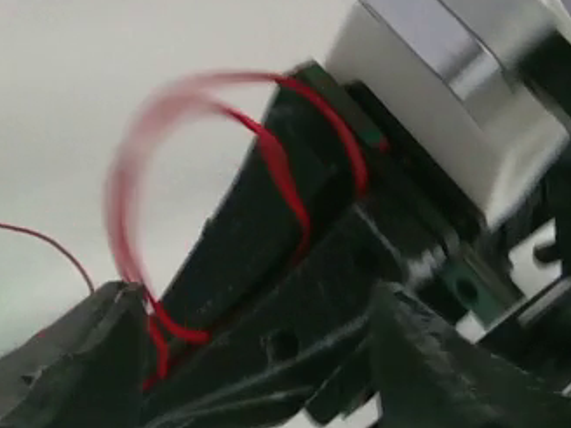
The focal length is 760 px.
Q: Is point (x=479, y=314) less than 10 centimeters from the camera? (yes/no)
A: no
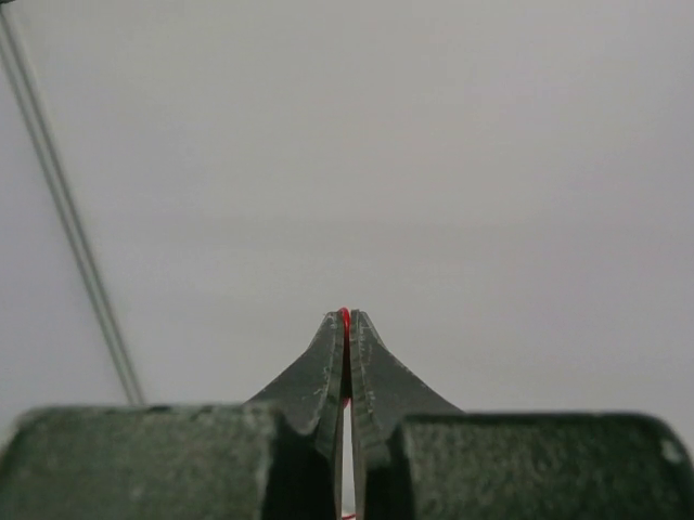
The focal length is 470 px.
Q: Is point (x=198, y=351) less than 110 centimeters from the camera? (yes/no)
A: yes
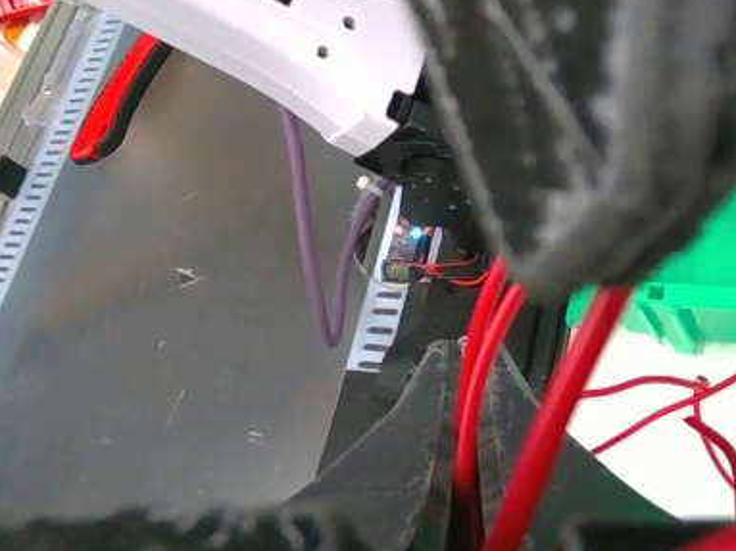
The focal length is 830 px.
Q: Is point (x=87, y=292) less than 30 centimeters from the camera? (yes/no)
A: no
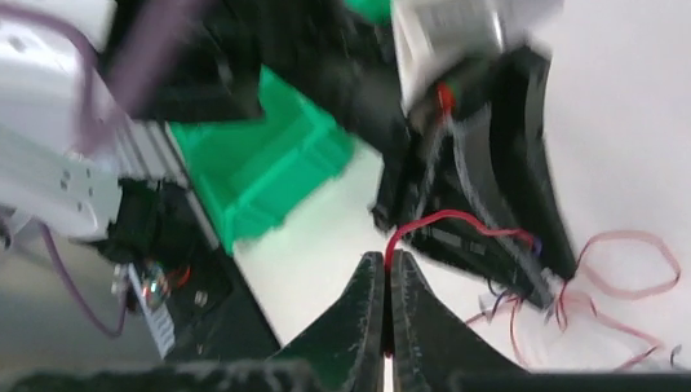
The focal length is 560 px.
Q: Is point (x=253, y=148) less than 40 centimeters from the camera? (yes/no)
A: no
